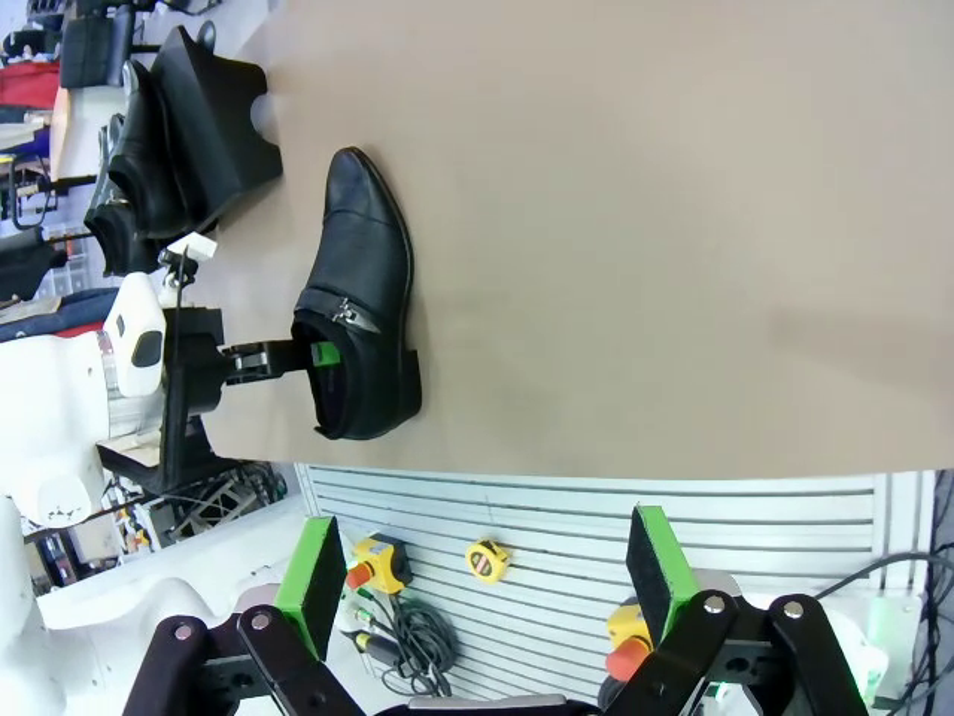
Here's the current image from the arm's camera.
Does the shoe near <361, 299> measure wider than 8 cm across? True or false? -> true
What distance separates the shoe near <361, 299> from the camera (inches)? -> 18.4 in.
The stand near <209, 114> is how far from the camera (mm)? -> The stand near <209, 114> sits about 532 mm away.
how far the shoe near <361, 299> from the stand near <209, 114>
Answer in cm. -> About 32.3 cm apart.
